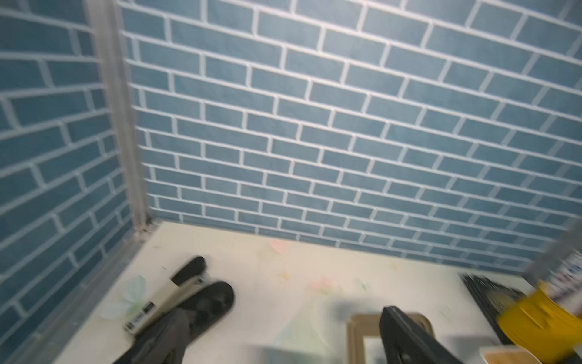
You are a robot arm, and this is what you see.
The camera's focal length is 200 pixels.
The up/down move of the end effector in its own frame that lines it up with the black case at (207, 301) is 22.6 centimetres down.
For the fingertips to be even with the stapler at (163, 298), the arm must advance 16.6 centimetres.
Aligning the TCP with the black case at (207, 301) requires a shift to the left.
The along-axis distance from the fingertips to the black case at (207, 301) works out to 17.6 centimetres.
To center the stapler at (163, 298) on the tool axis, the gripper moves 19.9 centimetres left and 20.7 centimetres down.
